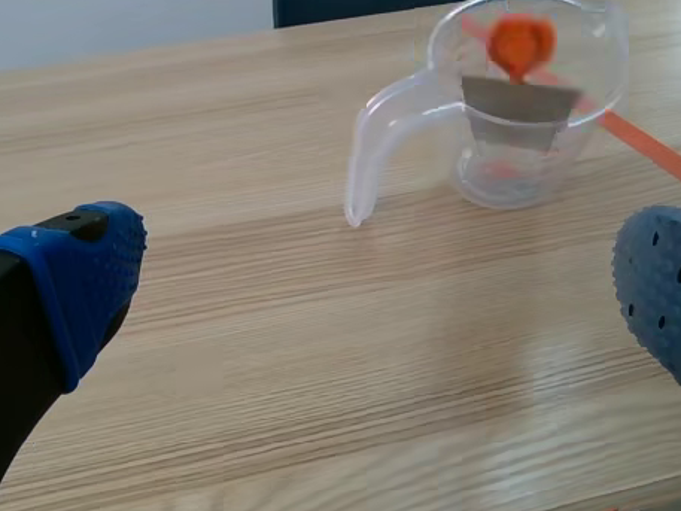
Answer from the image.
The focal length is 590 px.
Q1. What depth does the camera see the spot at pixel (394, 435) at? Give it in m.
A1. I'd say 0.213 meters.

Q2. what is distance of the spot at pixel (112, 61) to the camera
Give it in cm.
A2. Around 60.3 centimeters.

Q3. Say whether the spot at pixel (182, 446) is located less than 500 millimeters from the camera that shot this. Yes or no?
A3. yes

